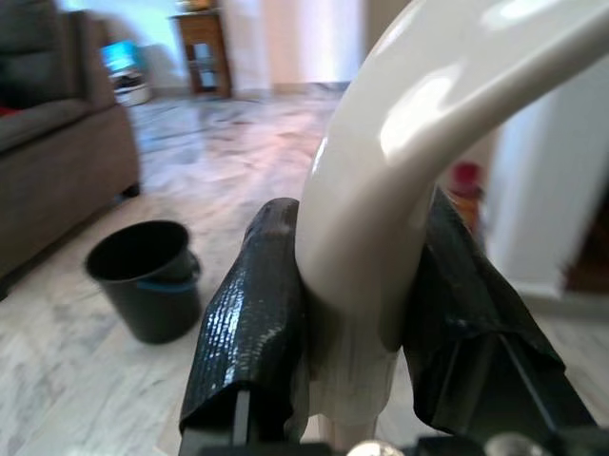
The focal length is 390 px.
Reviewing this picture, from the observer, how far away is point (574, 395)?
7.9 centimetres

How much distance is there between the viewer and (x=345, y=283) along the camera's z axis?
0.062 metres

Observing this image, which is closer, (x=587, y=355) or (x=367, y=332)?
(x=367, y=332)

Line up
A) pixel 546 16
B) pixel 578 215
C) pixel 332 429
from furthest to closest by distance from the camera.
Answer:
pixel 578 215 → pixel 332 429 → pixel 546 16

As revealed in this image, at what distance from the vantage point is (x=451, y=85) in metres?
0.072

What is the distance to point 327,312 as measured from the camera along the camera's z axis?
0.217 feet

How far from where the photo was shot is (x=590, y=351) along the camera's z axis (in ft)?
3.178

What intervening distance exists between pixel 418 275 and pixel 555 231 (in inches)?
41.13

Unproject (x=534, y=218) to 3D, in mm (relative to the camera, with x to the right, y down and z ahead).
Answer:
(550, -13, 931)

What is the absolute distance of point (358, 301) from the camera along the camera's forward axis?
0.064m

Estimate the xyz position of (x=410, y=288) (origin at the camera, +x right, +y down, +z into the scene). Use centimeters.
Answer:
(1.8, 1.1, 6.6)

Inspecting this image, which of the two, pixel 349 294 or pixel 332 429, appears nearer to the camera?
pixel 349 294

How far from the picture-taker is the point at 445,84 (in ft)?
0.238

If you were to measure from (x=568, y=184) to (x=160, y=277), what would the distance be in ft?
3.226

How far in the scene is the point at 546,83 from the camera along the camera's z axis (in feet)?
0.211

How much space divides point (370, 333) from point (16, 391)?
128.3 centimetres

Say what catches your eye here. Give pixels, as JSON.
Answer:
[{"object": "dustpan", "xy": [429, 123]}]
